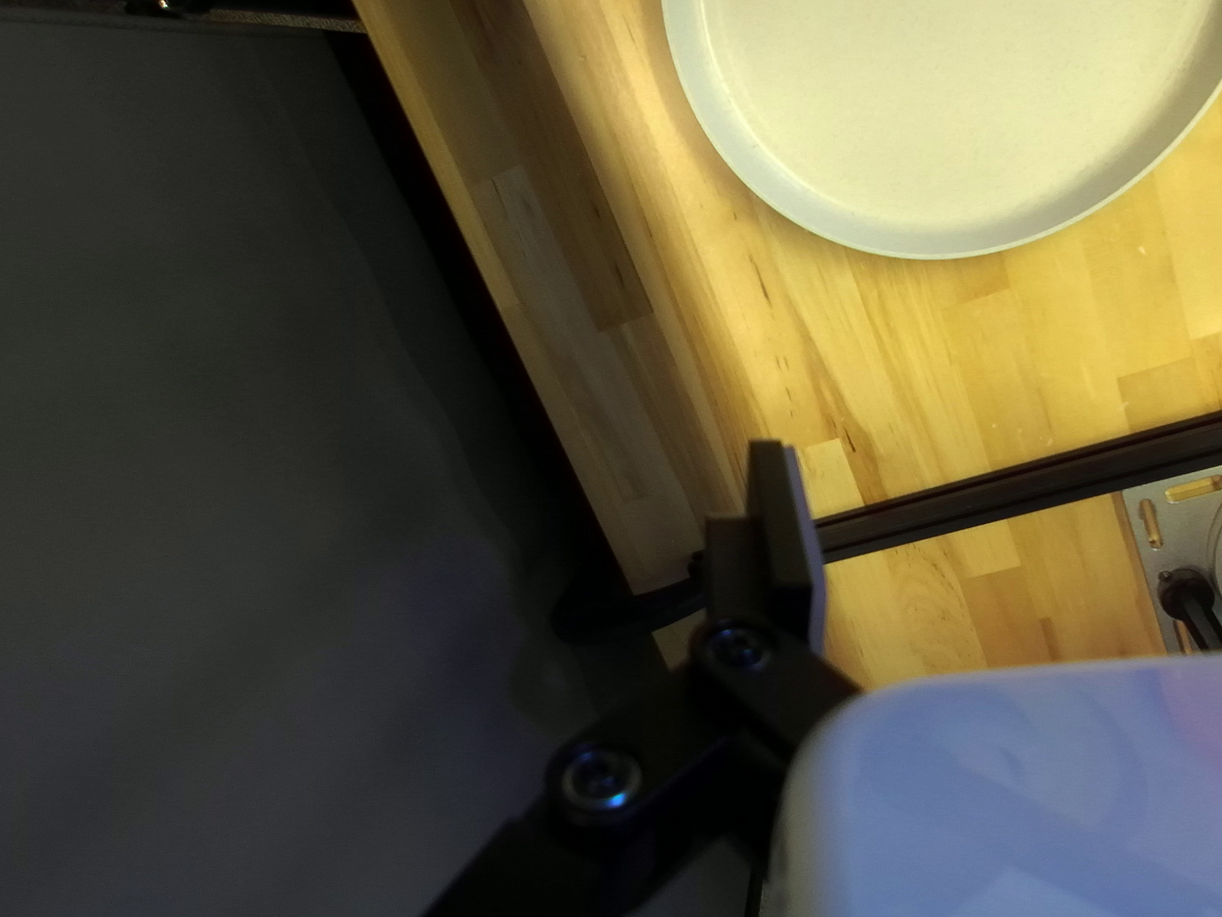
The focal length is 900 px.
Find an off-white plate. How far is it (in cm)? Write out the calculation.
Position in the image: (935, 126)
Edges: (704, 129), (1188, 129)
Span in the image = 1188 - 704 = 484 px
Physical span ≈ 21.4 cm
Depth = focal length * physical span / span in the image = 900 * 21.4 / 484 = 39.8 cm
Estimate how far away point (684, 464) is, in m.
0.52
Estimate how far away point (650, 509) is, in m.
0.53
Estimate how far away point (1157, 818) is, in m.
0.07
